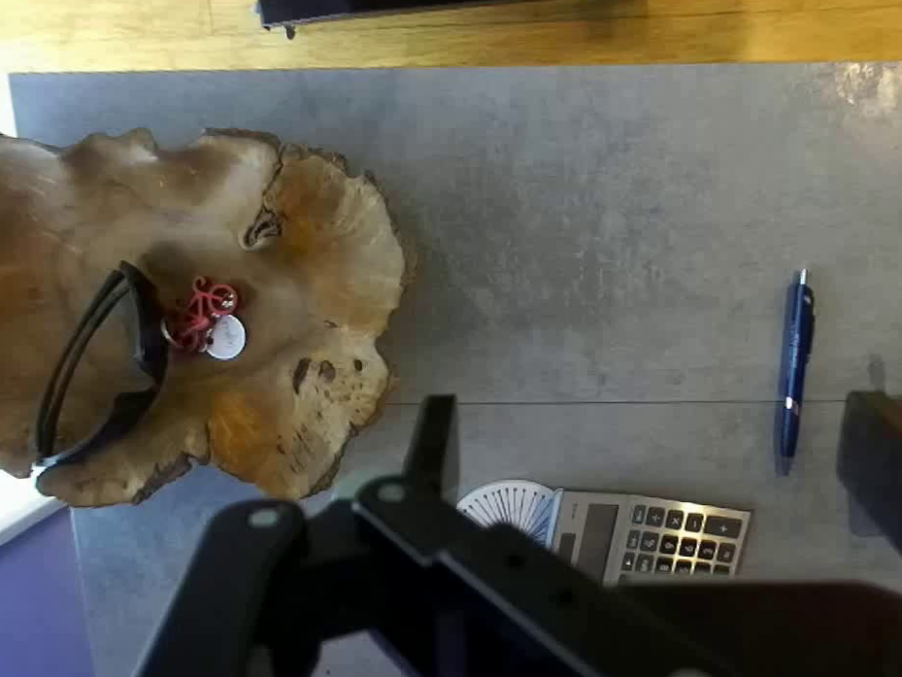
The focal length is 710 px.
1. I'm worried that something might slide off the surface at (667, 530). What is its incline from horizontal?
4°.
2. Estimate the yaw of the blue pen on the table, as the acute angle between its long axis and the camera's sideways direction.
89°.
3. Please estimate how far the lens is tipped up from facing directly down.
13°.
